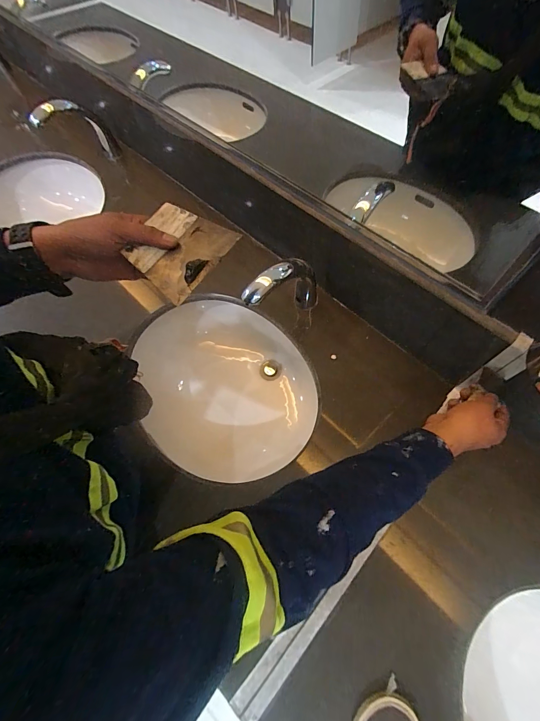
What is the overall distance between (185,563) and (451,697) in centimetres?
42.1

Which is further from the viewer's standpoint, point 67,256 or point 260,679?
point 260,679

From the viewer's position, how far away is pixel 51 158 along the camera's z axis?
1012 millimetres

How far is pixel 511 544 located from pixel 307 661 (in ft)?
1.171

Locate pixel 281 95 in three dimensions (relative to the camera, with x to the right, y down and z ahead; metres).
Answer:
(0.053, -1.024, 1.126)

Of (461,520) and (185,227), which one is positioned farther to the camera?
(461,520)

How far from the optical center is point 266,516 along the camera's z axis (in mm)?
321

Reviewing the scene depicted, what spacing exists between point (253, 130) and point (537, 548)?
4.660 ft

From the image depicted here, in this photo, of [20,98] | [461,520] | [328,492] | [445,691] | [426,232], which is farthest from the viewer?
[20,98]

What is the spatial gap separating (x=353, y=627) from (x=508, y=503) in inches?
12.52

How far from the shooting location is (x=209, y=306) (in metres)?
0.822

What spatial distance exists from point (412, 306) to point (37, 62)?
1.658 metres

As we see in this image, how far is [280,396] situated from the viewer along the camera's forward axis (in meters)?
0.827

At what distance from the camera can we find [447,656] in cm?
43.5

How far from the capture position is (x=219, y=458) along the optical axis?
722 mm

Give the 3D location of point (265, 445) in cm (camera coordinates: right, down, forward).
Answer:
(-0.2, 18.8, 74.9)

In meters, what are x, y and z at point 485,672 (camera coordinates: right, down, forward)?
(0.366, 0.517, 0.535)

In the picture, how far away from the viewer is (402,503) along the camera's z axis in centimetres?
34.0

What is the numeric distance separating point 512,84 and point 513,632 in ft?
3.527

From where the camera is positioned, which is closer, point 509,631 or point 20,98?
point 509,631

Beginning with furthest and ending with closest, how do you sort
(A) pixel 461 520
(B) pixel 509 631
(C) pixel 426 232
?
(C) pixel 426 232, (B) pixel 509 631, (A) pixel 461 520

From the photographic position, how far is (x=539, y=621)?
0.584m

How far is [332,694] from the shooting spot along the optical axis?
45.3 cm
